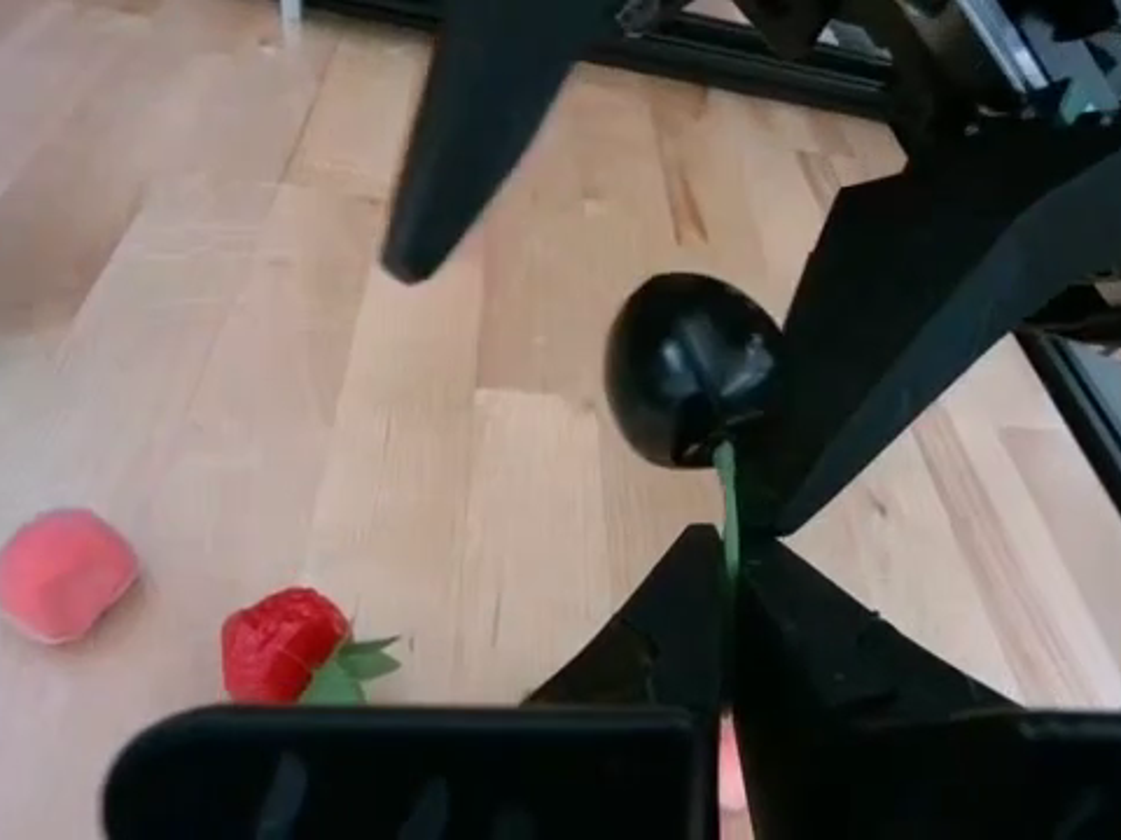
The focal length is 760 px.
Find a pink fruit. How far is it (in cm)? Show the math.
Pixel: (64, 570)
Endpoints: (19, 531), (101, 613)
Span in the image = √((101 − 19)² + (613 − 531)²) = 116 px
True span ≈ 2.8 cm
Depth = focal length × true span ÷ span in the image = 760 × 2.8 ÷ 116 = 18.3 cm
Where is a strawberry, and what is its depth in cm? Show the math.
Pixel: (297, 661)
Endpoints: (223, 646), (388, 646)
Span in the image = 388 − 223 = 165 px
True span ≈ 3.9 cm
Depth = focal length × true span ÷ span in the image = 760 × 3.9 ÷ 165 = 18.0 cm
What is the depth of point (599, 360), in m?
0.32
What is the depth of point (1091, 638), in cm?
28.1
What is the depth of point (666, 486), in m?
0.28
